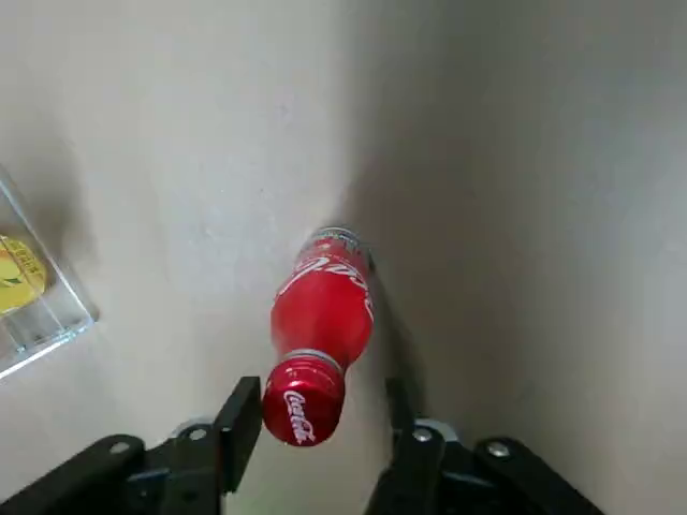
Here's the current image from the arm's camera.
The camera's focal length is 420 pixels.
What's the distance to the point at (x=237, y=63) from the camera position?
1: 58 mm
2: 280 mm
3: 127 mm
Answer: 2
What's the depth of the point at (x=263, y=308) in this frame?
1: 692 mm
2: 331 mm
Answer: 2
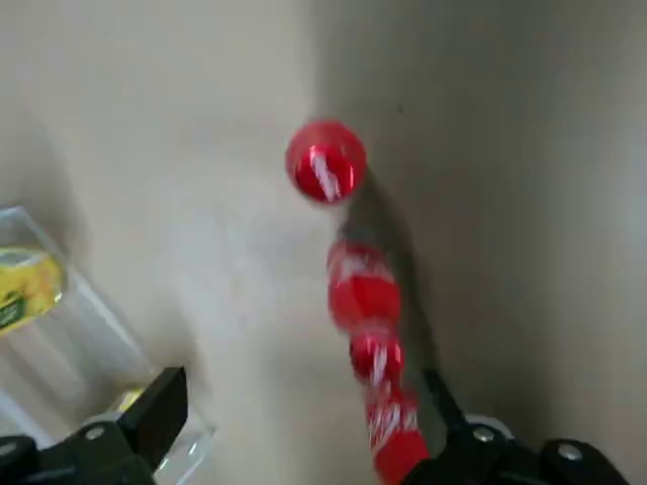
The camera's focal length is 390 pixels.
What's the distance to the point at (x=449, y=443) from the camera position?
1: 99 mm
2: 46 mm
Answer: 1
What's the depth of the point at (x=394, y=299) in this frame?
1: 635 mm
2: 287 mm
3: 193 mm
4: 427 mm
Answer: 2
